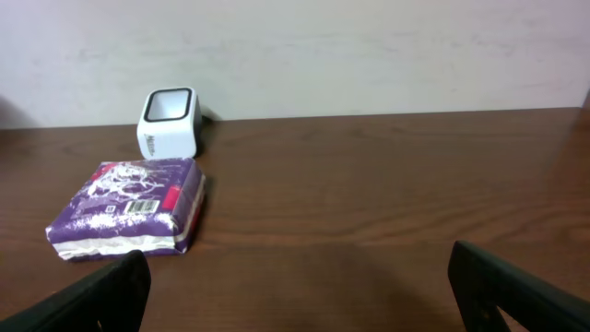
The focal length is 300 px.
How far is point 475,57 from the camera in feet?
1.814

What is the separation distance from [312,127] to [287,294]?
0.355 meters

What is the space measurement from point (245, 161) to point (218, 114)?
0.193 meters

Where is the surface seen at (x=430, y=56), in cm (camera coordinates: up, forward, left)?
(20.1, 55.3, -25.6)

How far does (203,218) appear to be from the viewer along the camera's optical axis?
366mm

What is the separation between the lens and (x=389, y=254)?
0.300m

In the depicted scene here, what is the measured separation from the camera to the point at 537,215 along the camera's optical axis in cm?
33.7

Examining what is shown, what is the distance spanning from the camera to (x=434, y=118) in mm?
577

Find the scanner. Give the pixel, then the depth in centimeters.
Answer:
(170, 122), 46.5 centimeters

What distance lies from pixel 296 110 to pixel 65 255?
442 millimetres

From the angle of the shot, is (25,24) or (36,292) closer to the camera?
(36,292)

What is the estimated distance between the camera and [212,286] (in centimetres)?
28.1

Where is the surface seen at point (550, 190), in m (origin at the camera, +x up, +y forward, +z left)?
(-0.033, 0.373, -0.326)

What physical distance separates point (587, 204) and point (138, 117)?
0.739m

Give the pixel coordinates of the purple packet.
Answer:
(129,205)

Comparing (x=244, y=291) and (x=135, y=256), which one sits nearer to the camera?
(x=135, y=256)

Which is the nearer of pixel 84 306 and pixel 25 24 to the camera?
pixel 84 306

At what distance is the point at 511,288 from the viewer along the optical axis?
0.228 feet

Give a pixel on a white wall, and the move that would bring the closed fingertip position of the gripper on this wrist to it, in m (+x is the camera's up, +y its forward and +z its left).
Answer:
(370,46), offset (0.251, 0.450, -0.143)

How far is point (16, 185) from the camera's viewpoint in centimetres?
45.3
